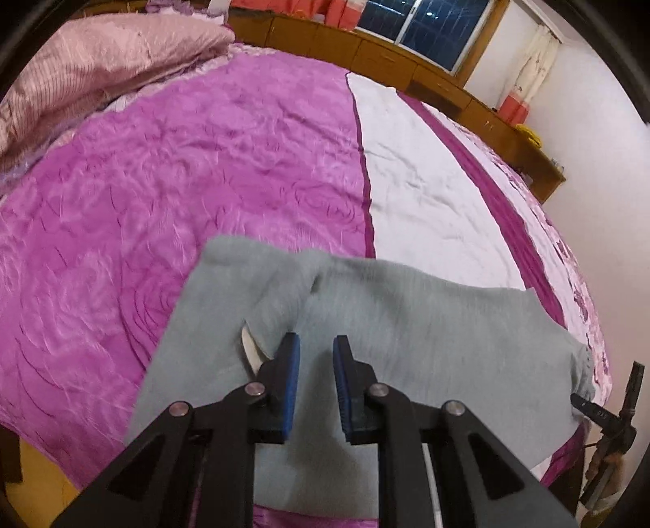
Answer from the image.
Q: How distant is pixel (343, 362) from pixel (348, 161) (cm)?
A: 28.6
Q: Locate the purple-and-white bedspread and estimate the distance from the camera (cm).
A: (202, 162), 20.2 centimetres
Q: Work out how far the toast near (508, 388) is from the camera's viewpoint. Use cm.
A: Not visible
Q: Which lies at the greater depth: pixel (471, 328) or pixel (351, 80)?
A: pixel (351, 80)
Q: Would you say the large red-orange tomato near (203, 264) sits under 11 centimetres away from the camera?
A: Large red-orange tomato not visible
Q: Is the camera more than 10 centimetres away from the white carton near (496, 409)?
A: White carton not visible
